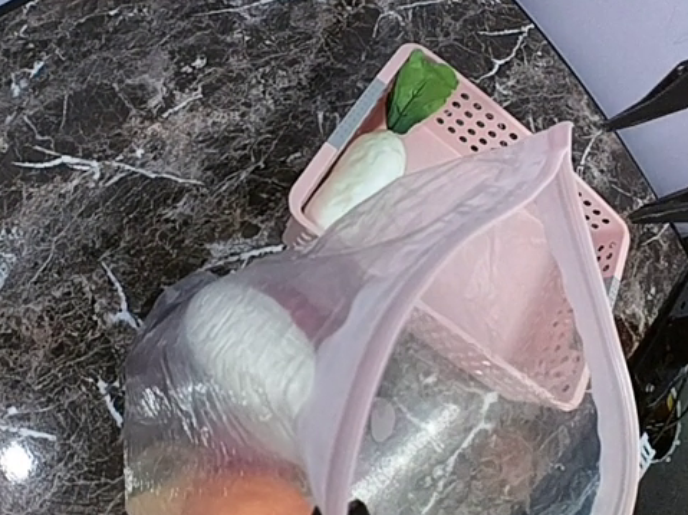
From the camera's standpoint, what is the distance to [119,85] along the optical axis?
15.63 inches

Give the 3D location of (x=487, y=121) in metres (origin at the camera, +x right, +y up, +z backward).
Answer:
(0.135, 0.128, -0.439)

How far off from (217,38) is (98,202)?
0.201 metres

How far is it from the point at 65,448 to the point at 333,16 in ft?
1.605

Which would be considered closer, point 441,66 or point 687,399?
point 441,66

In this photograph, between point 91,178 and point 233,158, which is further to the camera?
point 233,158

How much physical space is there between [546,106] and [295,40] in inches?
12.77

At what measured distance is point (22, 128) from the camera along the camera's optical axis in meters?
0.358

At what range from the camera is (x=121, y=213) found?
374 mm

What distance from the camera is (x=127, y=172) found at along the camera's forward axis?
0.382 metres

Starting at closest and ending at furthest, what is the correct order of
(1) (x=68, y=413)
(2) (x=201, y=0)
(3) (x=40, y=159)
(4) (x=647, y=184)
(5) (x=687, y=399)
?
(1) (x=68, y=413), (3) (x=40, y=159), (2) (x=201, y=0), (5) (x=687, y=399), (4) (x=647, y=184)

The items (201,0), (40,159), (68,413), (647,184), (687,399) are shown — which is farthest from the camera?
(647,184)

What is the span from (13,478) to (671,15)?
0.868 meters

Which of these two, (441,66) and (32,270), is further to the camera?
(441,66)

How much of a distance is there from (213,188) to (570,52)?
1.882ft

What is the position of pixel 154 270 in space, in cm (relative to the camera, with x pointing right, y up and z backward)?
(-15.0, -1.0, -37.2)

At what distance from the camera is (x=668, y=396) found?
0.525 meters

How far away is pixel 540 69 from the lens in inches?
23.14

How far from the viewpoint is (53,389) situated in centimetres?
32.4

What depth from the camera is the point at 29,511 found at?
0.292 m

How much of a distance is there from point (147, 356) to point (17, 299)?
120 millimetres

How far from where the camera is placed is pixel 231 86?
1.419 feet

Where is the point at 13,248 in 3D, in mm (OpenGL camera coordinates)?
(-266, 7, -336)
